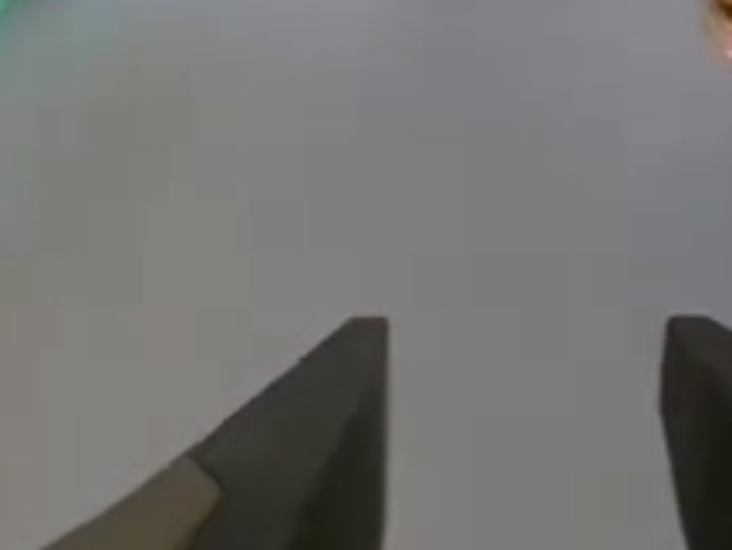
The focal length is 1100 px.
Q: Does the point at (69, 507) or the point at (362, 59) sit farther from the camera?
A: The point at (362, 59).
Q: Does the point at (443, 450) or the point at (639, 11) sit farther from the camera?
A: The point at (639, 11).
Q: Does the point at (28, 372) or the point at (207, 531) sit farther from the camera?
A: The point at (28, 372).
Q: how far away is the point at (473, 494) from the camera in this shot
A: 27.2 centimeters.
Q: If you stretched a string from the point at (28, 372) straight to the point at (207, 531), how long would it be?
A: 26.7 centimeters.
